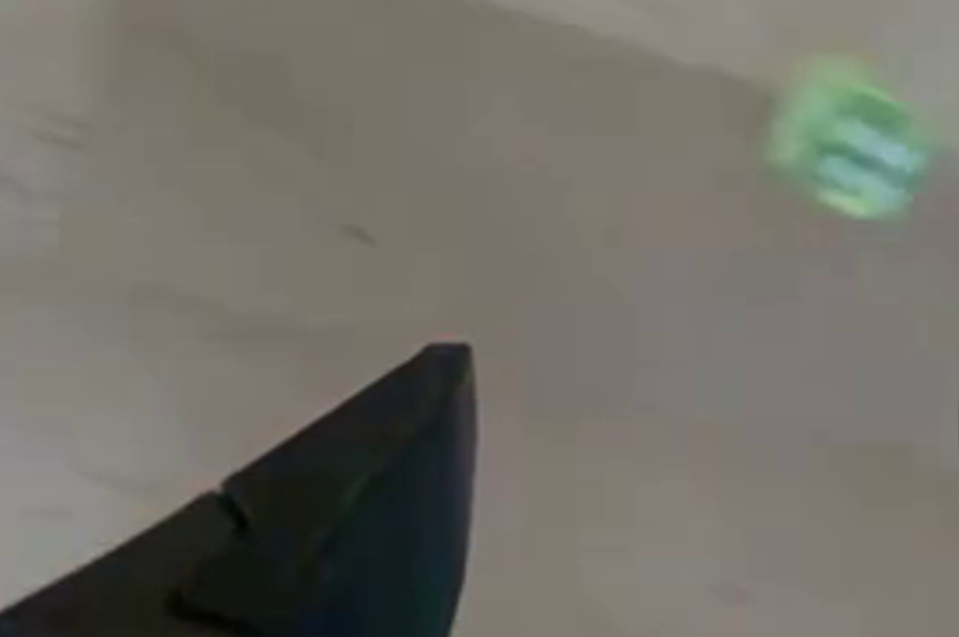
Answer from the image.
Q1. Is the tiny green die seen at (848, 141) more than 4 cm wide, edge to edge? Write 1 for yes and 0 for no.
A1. 0

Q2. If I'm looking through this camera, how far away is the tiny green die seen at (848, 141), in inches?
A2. 5.9

